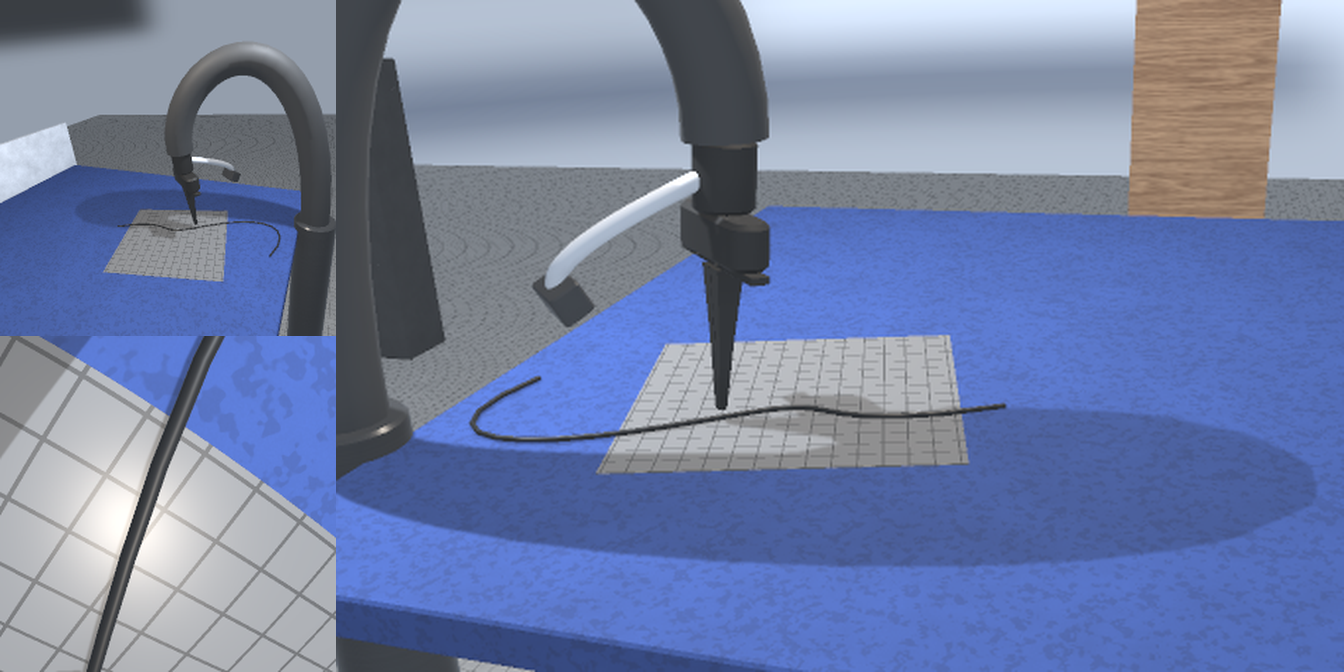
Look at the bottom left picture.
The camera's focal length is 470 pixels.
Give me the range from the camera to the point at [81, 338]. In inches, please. 4.0in
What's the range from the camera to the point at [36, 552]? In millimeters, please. 119mm
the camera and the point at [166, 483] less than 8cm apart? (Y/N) N
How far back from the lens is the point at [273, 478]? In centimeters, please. 12.5cm
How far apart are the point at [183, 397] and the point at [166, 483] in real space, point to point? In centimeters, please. 2.3cm
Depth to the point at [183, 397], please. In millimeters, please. 107mm
